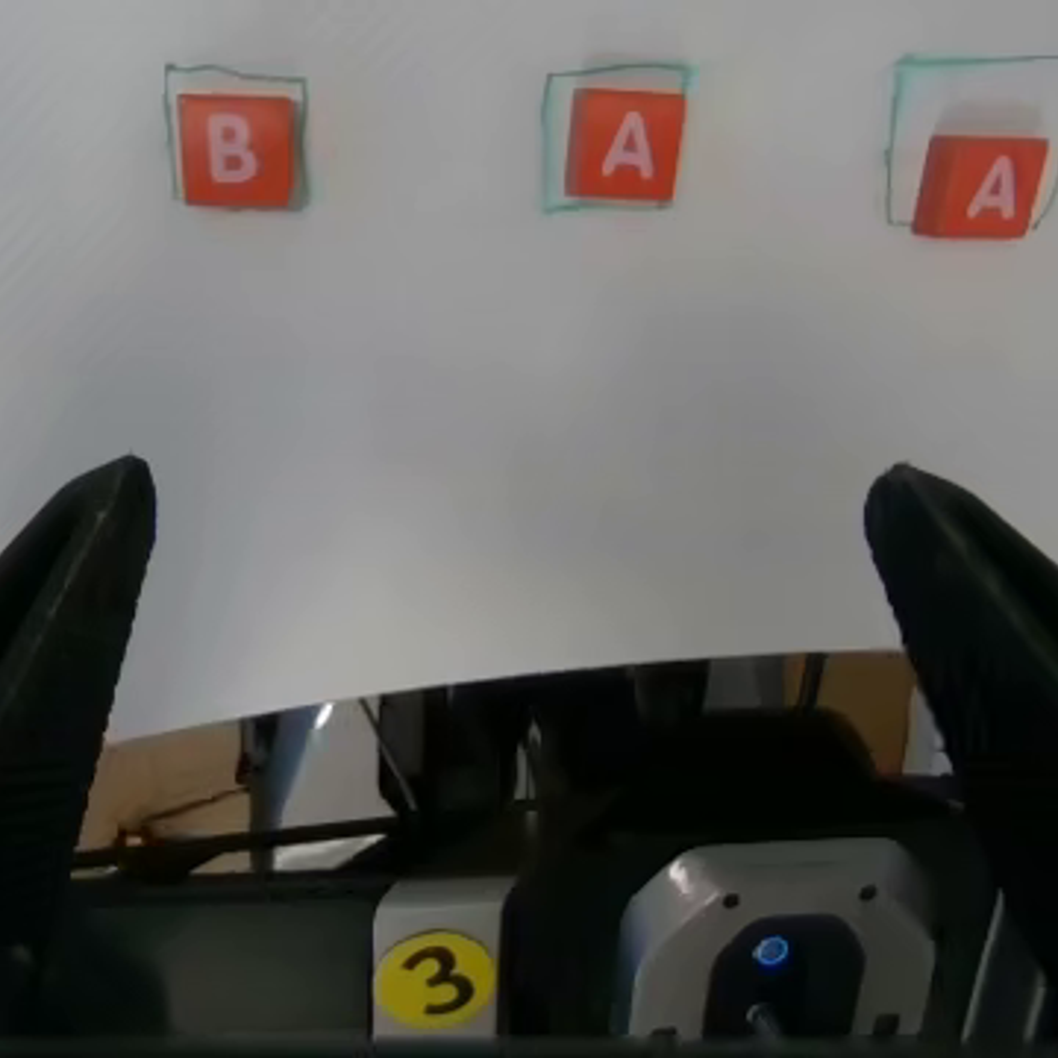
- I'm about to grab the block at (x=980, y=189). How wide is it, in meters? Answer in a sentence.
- The real-world width of the block at (x=980, y=189) is close to 0.034 meters.
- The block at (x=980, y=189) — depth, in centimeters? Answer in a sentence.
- The camera is separated from the block at (x=980, y=189) by 28.4 centimeters.
